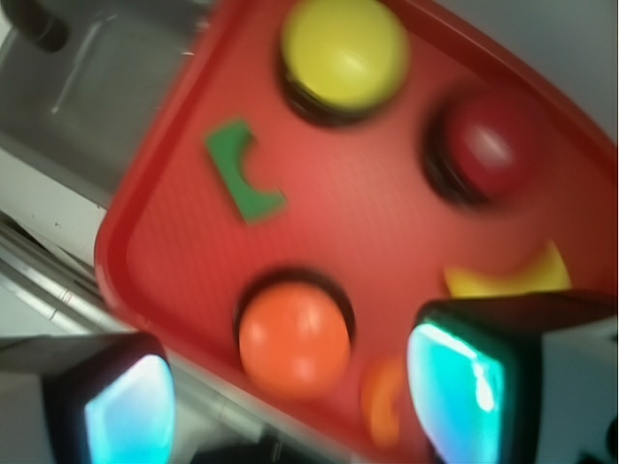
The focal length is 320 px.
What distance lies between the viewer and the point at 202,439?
0.752 ft

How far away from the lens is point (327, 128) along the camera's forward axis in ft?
0.709

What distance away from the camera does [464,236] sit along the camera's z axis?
0.716 ft

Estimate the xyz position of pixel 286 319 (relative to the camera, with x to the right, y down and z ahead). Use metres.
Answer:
(-0.004, 0.049, 0.190)

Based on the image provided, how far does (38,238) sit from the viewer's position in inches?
9.51

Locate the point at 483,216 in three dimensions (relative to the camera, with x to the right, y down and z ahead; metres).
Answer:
(0.132, -0.014, 0.217)

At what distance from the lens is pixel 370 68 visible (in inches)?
7.08

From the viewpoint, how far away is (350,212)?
219 mm

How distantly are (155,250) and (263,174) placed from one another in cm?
9.3

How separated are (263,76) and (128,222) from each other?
0.448 ft

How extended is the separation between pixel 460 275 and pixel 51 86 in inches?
14.60

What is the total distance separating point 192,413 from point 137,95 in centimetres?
25.8

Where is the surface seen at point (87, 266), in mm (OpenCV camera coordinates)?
(-159, 23, 238)

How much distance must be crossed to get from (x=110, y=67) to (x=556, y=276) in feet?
1.262

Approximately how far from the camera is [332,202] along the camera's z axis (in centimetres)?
21.9

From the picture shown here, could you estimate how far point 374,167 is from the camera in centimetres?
21.7

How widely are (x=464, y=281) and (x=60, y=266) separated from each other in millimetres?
301

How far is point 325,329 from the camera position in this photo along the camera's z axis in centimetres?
19.0
